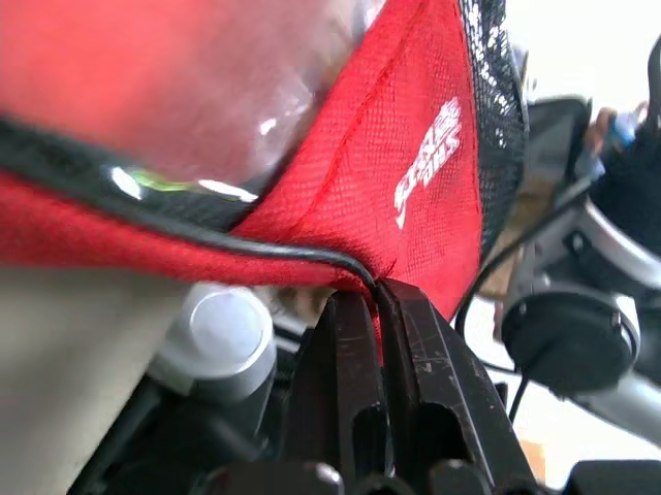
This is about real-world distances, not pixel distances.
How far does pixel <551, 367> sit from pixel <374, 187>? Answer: 0.176m.
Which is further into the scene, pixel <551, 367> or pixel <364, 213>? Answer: Pixel <551, 367>.
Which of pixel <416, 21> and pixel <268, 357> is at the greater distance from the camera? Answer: Pixel <268, 357>.
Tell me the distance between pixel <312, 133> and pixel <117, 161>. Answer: 0.038m.
